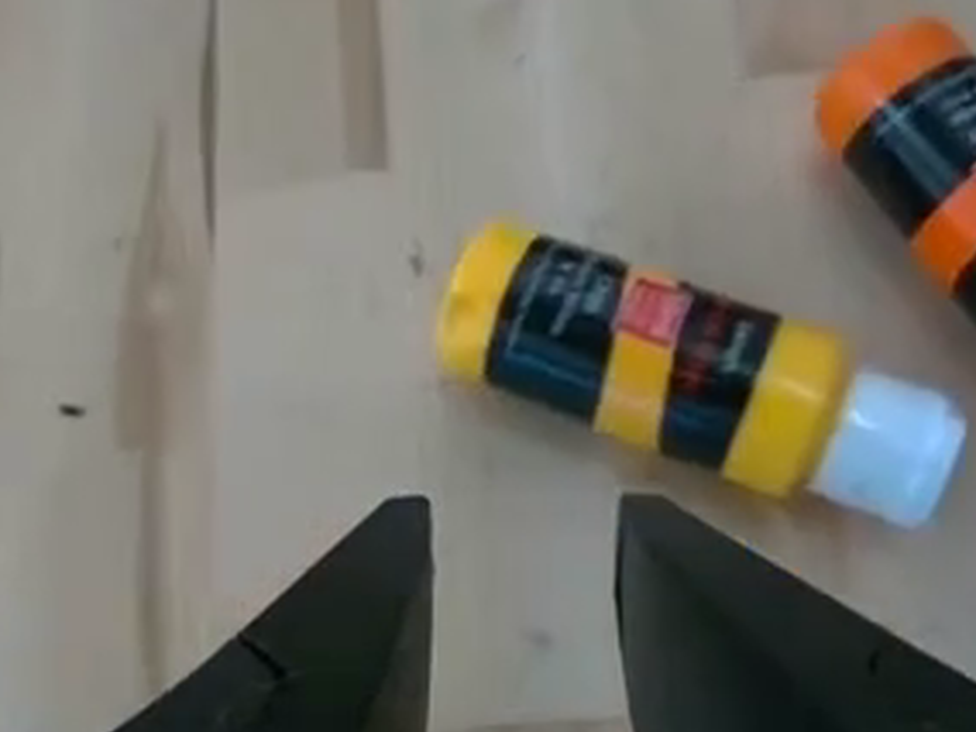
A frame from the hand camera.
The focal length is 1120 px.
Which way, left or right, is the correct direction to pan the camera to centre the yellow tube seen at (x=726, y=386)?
right
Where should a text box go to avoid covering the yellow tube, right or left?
left
